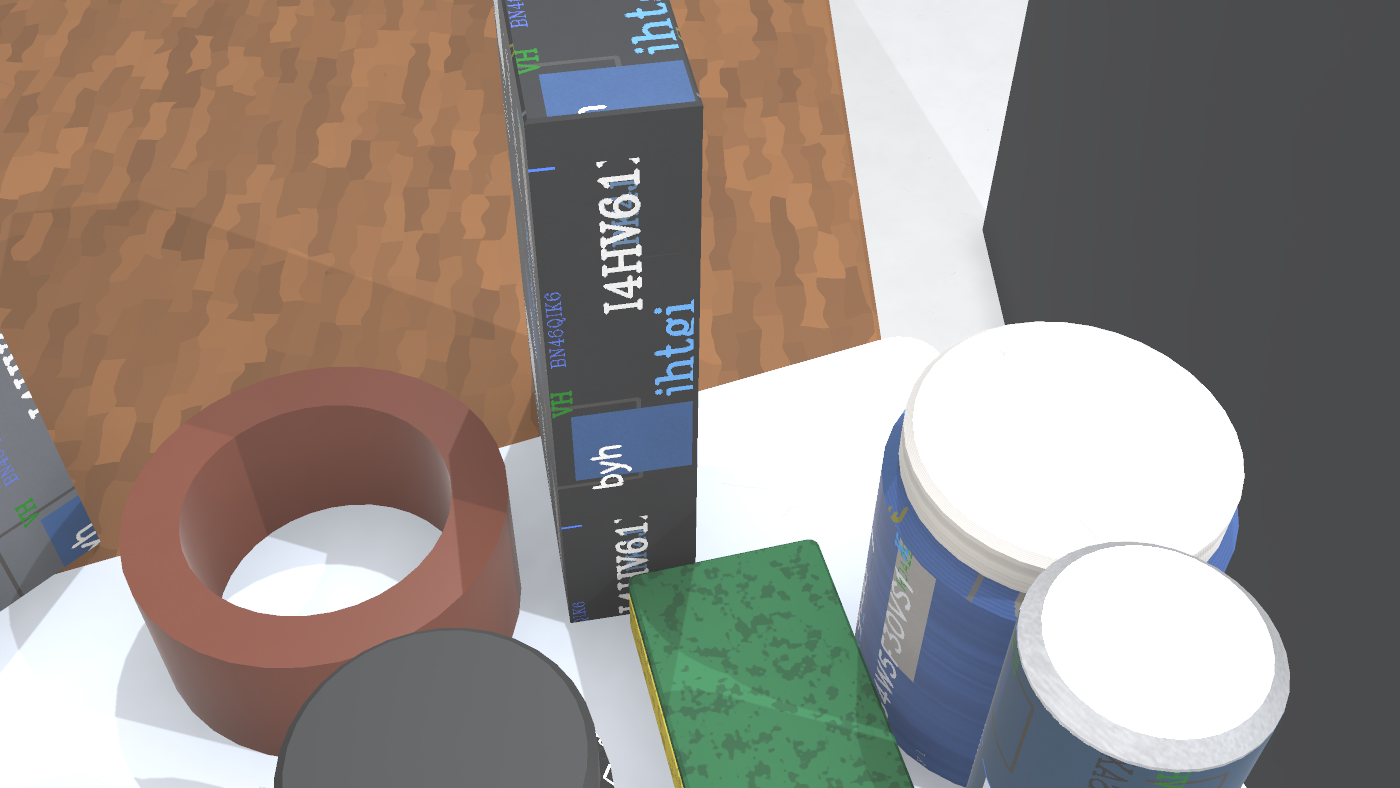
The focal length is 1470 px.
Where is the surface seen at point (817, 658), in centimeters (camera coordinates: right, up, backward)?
(3.3, -7.4, -41.3)

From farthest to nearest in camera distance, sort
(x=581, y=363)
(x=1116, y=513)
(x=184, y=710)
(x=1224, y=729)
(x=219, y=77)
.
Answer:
1. (x=219, y=77)
2. (x=184, y=710)
3. (x=581, y=363)
4. (x=1116, y=513)
5. (x=1224, y=729)

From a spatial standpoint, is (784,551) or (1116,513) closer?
(1116,513)

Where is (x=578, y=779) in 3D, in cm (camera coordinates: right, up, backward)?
(-2.4, -7.5, -28.6)

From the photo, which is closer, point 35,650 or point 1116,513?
point 1116,513

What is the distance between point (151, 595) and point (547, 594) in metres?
0.117

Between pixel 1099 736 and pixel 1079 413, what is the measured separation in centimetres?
10.8

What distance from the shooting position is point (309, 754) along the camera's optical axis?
0.289 meters

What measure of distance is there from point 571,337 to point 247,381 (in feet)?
0.662

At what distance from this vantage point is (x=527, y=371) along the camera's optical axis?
0.521 m

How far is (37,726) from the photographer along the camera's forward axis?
1.389 ft

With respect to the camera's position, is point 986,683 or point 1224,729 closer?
point 1224,729

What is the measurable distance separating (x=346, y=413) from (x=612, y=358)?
117 millimetres

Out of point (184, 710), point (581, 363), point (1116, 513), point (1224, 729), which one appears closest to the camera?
point (1224, 729)

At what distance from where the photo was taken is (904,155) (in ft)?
6.687

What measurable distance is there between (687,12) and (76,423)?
0.327m

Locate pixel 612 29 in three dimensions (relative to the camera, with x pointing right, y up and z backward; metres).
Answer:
(-0.020, 0.083, -0.334)

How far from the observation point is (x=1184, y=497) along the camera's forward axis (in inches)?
13.70

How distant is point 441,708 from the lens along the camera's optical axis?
0.296 meters

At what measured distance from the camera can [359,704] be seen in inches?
11.67

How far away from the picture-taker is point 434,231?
0.571 meters

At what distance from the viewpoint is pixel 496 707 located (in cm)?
29.6

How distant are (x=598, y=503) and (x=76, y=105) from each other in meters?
0.353
